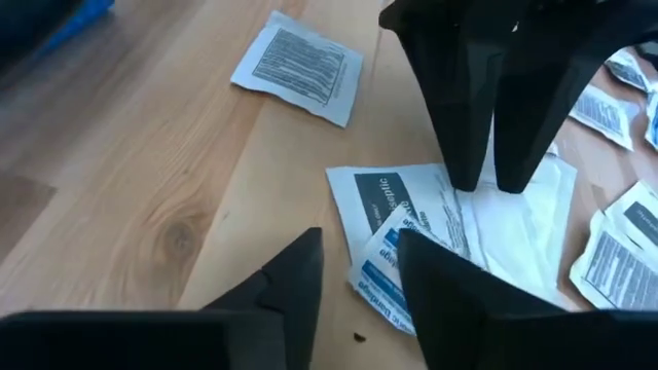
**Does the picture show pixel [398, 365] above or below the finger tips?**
below

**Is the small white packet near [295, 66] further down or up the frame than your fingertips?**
up

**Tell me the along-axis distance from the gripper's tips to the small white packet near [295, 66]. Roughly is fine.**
4 centimeters

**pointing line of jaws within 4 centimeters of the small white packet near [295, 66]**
no

